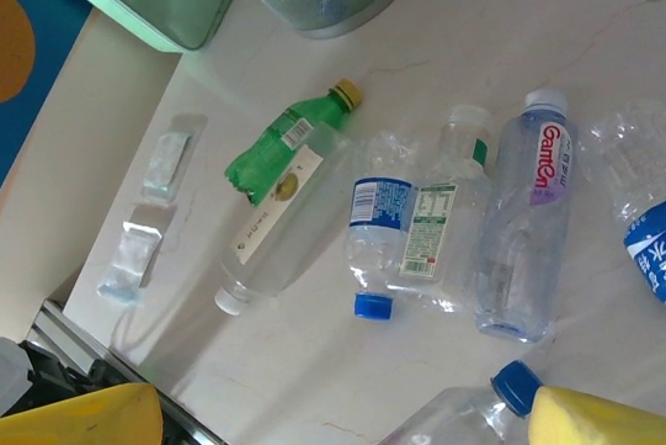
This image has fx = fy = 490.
<question>If the gripper were directly over the green bottle at (x=257, y=168) but should be over the white cap at (x=544, y=99), which way should it shift to correct the error, right or left?
[a] right
[b] left</question>
<answer>a</answer>
<question>Sweeping a sheet leftward across the whole view, which ends up covered last: the blue cap at (x=517, y=383) or the green bottle at (x=257, y=168)?
[a] the green bottle
[b] the blue cap</question>
<answer>a</answer>
<question>A lid slides in horizontally and hides the yellow cap at (x=345, y=88) only after hiding the white cap at (x=544, y=99). From which side of the image does it enter: right or left?
[a] right
[b] left</question>
<answer>a</answer>
<question>Suppose the yellow cap at (x=345, y=88) gets towed away from the blue cap at (x=517, y=383). Which side of the yellow cap at (x=345, y=88) is at the back, right or left?
[a] right
[b] left</question>
<answer>a</answer>
<question>If objects in the photo were listed from top to bottom, which of the white cap at (x=544, y=99) or the green bottle at (x=257, y=168) would come earlier?
[a] the white cap
[b] the green bottle</question>
<answer>a</answer>
